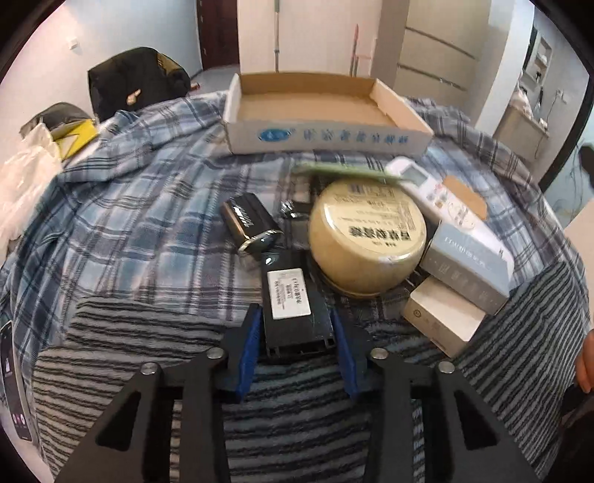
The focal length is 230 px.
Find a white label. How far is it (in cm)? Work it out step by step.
Pixel: (287, 291)
Endpoints: (270, 295), (306, 291)
Span in the image = sqrt((306 - 270)^2 + (295 - 291)^2) = 36 px
Actual span ≈ 1.9 cm
Depth = focal length * actual span / span in the image = 230 * 1.9 / 36 = 12.1 cm
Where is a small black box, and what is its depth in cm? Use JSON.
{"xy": [297, 324], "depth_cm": 10.4}
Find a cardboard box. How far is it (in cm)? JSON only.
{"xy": [442, 314], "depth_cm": 10.7}
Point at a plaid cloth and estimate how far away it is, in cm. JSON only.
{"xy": [129, 222], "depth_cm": 16.9}
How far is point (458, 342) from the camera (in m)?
0.096
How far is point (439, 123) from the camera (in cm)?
27.2
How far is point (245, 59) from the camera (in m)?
1.130
